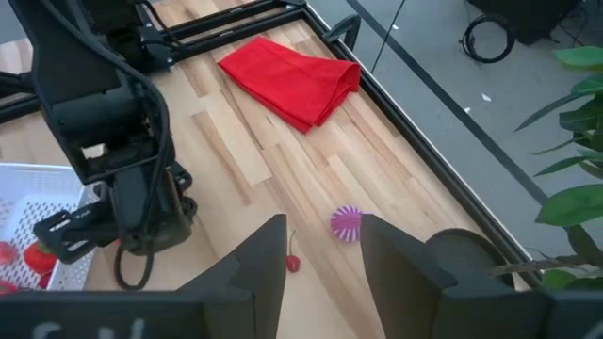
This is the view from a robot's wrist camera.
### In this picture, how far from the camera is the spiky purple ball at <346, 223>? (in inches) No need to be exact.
18 inches

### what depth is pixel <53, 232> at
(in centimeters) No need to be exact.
31 centimeters

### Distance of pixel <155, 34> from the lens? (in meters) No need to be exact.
0.57 meters

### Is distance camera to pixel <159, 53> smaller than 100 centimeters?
Yes

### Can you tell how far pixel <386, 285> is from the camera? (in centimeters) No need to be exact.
8 centimeters

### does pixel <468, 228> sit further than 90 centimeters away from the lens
No

